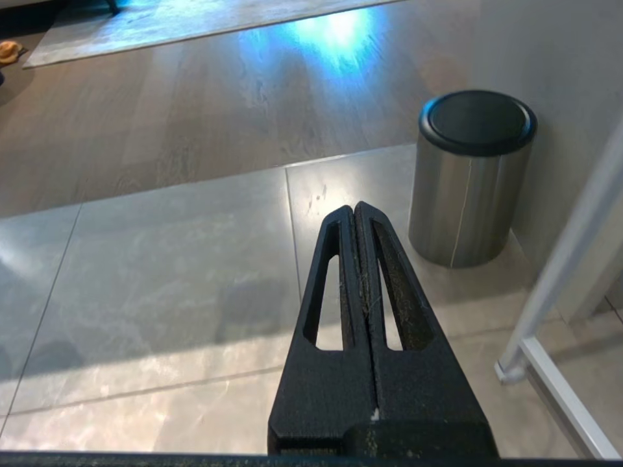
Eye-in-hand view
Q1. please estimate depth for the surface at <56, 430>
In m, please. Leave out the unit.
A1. 0.782

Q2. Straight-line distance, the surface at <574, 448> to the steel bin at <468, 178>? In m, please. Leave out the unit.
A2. 0.467

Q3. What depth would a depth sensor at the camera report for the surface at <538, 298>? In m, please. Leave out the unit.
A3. 0.538

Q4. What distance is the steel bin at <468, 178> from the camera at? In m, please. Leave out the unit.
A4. 0.727

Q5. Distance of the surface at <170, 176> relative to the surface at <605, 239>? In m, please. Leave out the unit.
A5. 1.072

